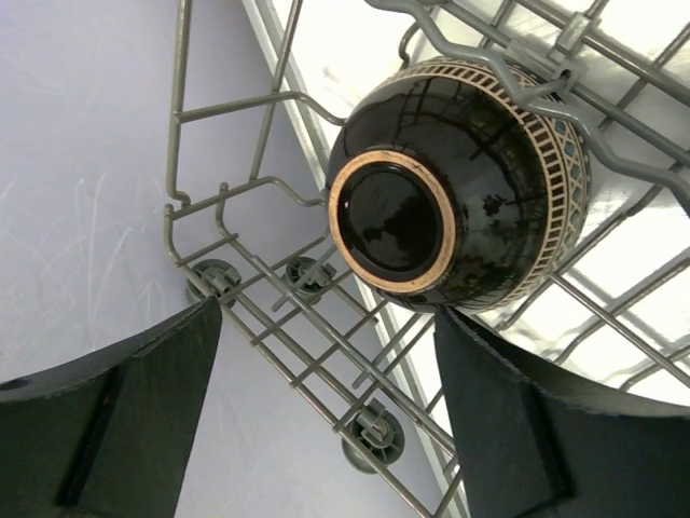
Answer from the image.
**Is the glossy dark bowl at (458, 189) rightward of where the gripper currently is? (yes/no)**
yes

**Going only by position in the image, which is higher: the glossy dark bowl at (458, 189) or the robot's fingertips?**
the glossy dark bowl at (458, 189)

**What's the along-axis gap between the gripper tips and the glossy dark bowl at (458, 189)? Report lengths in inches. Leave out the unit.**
0.8

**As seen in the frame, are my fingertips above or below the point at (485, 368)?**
above

